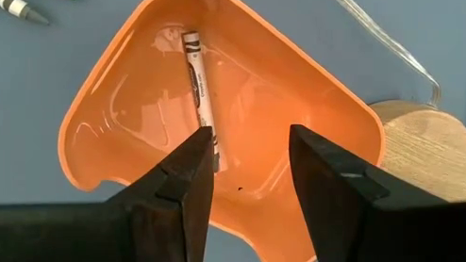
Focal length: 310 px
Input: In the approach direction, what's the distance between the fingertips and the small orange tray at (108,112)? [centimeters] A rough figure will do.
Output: 7 cm.
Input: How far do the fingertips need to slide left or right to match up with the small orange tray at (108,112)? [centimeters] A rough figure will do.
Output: Left 8 cm.
